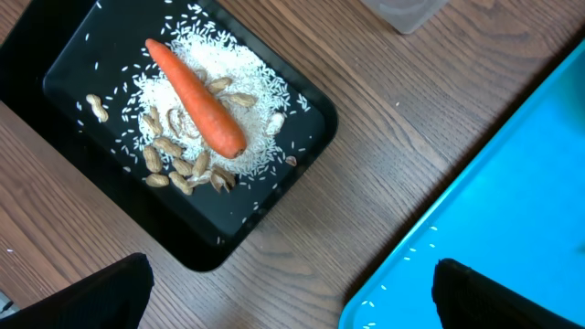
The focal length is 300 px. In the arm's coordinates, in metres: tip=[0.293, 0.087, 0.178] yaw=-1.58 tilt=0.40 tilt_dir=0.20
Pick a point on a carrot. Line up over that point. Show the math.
Carrot: at (222, 133)
Spot straight below the gripper: (309, 190)
Error right in the image ≈ -0.069 m
Error up in the image ≈ 0.049 m
Image right, in the arm's axes = (cos(yaw), sin(yaw)) = (cos(-1.58), sin(-1.58)) = (-0.009, -1.000)
Image up, in the arm's axes = (-sin(yaw), cos(yaw)) = (1.000, -0.009)
Move = error right × image right + error up × image up = -0.069 × (-0.009, -1.000) + 0.049 × (1.000, -0.009) = (0.050, 0.069) m
New position = tip + move = (0.293, 0.087) + (0.050, 0.069) = (0.343, 0.156) m
Length of the move = √(0.050² + 0.069²) = 0.085 m
Lined up before moving (within 0.02 m)? 0.085 ≥ 0.02, so no
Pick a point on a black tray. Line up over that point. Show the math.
Black tray: at (49, 76)
Spot straight below the gripper: (309, 190)
Error right in the image ≈ -0.257 m
Error up in the image ≈ 0.106 m
Image right, in the arm's axes = (cos(yaw), sin(yaw)) = (cos(-1.58), sin(-1.58)) = (-0.009, -1.000)
Image up, in the arm's axes = (-sin(yaw), cos(yaw)) = (1.000, -0.009)
Move = error right × image right + error up × image up = -0.257 × (-0.009, -1.000) + 0.106 × (1.000, -0.009) = (0.108, 0.256) m
New position = tip + move = (0.293, 0.087) + (0.108, 0.256) = (0.401, 0.343) m
Length of the move = √(0.108² + 0.256²) = 0.278 m
Lined up before moving (within 0.02 m)? 0.278 ≥ 0.02, so no
